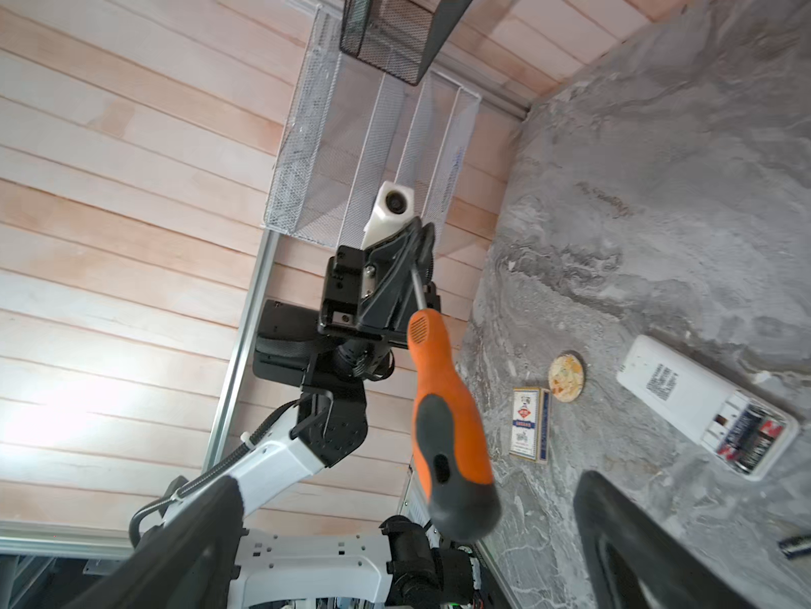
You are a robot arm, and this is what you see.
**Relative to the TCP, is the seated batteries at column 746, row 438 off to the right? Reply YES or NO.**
YES

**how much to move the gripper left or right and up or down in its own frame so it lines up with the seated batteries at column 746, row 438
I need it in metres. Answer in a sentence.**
To line the gripper up with the seated batteries at column 746, row 438 in its own frame, it should move 0.26 m to the right and 0.11 m down.

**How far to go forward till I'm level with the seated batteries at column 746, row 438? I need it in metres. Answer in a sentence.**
Counting only the direction the gripper points, the seated batteries at column 746, row 438 is ahead of the jaw tips by 0.12 m.

